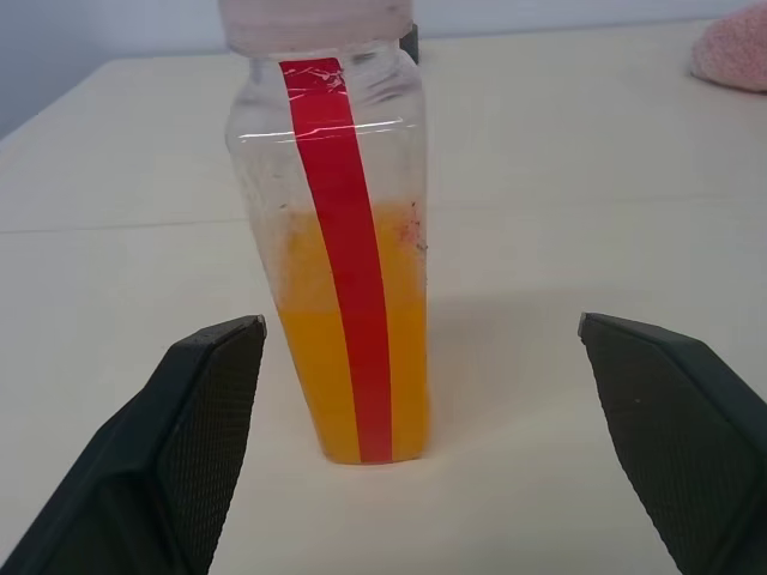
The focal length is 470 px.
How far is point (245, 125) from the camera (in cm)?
10.2
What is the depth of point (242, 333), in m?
0.09
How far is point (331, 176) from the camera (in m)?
0.10
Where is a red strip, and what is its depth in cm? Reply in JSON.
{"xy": [324, 122], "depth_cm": 9.9}
